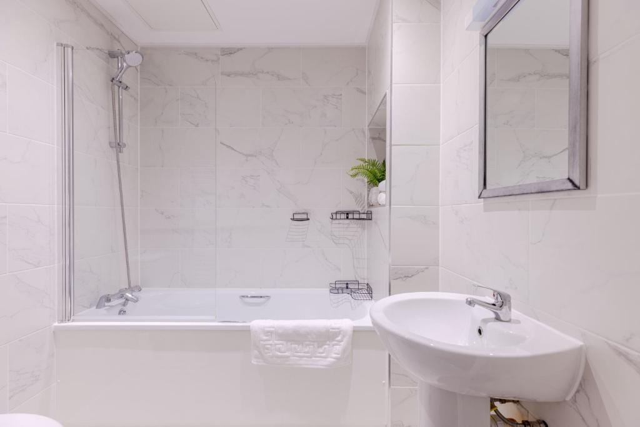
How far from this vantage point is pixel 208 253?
2.21 meters

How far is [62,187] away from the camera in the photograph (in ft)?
6.19

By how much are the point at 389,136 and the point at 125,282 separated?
1874 mm

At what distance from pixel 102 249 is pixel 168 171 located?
0.79 meters

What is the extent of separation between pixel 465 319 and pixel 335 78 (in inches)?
83.2

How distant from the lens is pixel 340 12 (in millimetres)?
2293

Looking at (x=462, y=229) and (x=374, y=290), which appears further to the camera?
(x=374, y=290)

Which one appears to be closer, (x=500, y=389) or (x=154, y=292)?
(x=500, y=389)

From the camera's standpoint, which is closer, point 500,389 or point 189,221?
point 500,389

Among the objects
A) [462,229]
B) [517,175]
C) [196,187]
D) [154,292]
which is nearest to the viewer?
[517,175]

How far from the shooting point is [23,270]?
65.1 inches

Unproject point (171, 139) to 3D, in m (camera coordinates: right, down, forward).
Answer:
(-1.15, -0.58, 2.68)

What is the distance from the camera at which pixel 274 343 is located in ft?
5.90

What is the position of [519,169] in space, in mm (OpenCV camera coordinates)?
(654, -145, 1134)

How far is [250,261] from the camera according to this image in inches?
108

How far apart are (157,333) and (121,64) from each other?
5.43ft

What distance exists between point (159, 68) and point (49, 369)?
2.11m

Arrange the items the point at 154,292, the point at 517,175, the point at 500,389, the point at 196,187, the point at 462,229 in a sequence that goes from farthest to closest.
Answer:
the point at 196,187 → the point at 154,292 → the point at 462,229 → the point at 517,175 → the point at 500,389

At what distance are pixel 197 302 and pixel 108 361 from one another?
524mm

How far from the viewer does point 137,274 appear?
2.27 metres

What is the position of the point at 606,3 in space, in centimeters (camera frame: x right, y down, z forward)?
(66, -49, 80)

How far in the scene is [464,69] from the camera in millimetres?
1560

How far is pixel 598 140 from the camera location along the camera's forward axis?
32.4 inches
